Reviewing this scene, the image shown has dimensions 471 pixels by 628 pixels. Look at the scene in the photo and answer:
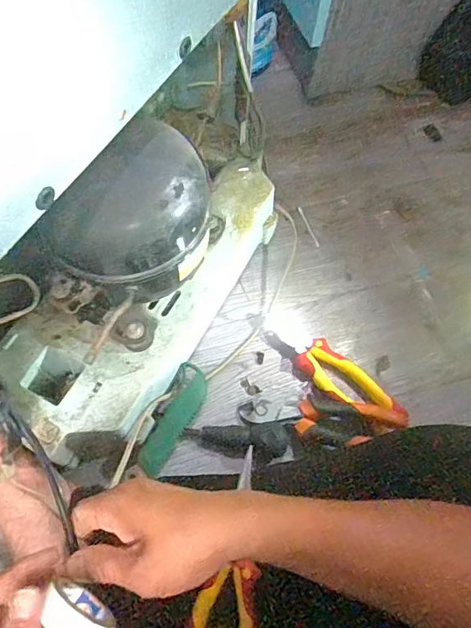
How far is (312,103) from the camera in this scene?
836 mm

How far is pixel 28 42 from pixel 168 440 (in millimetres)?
439

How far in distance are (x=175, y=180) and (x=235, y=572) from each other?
337 millimetres

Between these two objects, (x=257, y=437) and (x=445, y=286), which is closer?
(x=257, y=437)

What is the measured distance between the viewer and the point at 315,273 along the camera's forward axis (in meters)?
0.667

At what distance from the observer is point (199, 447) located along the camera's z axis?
549 millimetres

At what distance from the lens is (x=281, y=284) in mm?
643

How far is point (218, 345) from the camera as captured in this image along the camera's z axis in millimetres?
610

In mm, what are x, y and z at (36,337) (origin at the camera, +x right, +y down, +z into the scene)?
(-217, 25, 525)

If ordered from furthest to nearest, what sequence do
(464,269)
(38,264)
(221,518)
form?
(464,269)
(38,264)
(221,518)

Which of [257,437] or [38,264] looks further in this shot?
[257,437]

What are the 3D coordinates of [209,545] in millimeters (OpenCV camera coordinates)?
(-17, 151, 326)

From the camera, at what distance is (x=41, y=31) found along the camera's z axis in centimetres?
47.0

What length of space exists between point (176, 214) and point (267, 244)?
0.916 ft

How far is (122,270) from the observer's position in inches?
16.94

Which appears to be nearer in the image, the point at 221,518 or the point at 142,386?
the point at 221,518

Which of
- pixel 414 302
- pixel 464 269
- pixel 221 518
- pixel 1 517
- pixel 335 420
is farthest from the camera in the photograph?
pixel 414 302

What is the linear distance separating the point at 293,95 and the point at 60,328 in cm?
59.8

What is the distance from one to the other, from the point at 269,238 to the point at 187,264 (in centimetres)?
21.8

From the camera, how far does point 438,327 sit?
2.143ft

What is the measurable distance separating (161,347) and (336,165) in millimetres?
463

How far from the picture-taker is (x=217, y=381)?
1.931ft

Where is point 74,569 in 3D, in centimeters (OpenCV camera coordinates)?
(-11.0, 17.5, 34.0)
